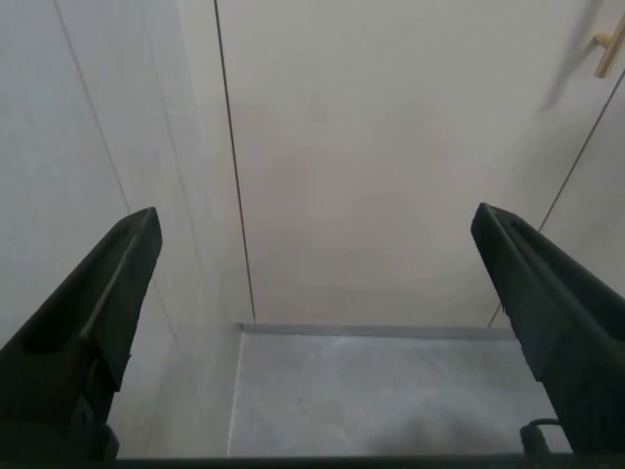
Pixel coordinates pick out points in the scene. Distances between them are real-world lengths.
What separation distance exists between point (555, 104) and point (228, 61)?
32.9 centimetres

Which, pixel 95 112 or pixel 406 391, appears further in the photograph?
pixel 406 391

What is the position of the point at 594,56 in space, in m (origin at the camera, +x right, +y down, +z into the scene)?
(0.261, -0.165, 0.405)

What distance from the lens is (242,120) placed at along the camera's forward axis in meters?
0.453

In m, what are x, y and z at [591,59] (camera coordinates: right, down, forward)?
(0.260, -0.163, 0.407)

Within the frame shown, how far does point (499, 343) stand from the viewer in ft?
2.624

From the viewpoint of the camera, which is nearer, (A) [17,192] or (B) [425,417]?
(A) [17,192]

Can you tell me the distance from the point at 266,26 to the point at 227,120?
109 millimetres

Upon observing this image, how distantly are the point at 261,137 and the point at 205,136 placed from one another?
0.065 m

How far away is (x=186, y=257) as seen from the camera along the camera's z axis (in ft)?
1.346

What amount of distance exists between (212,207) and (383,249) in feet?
0.761

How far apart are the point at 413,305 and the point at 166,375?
418mm

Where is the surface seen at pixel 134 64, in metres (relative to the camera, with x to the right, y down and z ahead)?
(-0.119, -0.114, 0.277)

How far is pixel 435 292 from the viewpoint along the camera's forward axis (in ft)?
2.105

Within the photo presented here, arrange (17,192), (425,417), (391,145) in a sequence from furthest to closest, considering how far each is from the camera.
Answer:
(425,417), (391,145), (17,192)

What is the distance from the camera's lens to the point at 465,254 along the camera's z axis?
584 mm

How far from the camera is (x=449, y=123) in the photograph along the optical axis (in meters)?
0.448

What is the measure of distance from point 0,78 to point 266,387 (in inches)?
25.83

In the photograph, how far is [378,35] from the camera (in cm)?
38.9

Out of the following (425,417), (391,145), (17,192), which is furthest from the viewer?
(425,417)

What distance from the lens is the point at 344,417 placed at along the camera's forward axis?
0.702 m

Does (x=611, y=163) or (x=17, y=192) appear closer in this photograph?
(x=17, y=192)

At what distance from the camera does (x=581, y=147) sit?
47.2 cm
